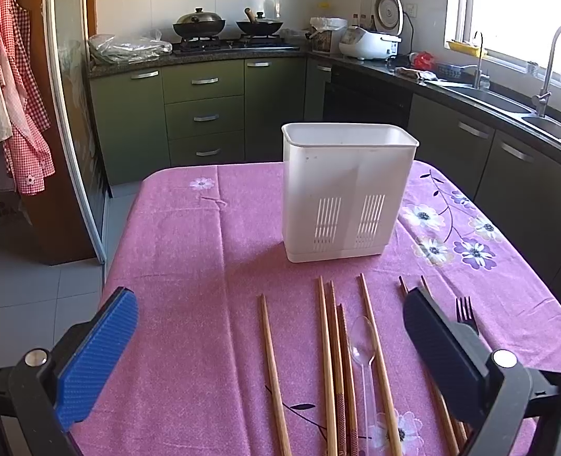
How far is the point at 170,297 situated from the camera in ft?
1.119

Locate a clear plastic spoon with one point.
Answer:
[364,377]

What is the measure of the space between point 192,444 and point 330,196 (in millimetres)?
274

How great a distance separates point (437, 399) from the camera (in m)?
0.245

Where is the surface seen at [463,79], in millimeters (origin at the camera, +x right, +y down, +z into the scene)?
(890, -688, 1237)

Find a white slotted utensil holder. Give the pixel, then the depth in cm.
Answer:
[346, 194], 33.8 cm

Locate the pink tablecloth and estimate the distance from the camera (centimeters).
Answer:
(194,278), 36.8 centimeters

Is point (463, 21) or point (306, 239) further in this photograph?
point (463, 21)

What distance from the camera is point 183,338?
0.983ft

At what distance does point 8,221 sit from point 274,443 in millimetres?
2150

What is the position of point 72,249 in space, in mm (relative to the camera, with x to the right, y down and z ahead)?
(-970, 120, 1275)

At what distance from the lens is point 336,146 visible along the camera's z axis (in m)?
0.298

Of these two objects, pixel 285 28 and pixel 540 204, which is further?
pixel 285 28

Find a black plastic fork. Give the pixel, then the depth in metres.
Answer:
(466, 314), 0.322 metres

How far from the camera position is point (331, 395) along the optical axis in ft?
0.834

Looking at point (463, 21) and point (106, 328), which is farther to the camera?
point (463, 21)

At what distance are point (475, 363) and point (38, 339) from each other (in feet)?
4.626

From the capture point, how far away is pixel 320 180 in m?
0.322

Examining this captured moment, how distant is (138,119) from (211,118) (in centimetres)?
43.1

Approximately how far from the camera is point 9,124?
0.749 metres

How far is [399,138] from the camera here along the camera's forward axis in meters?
0.349
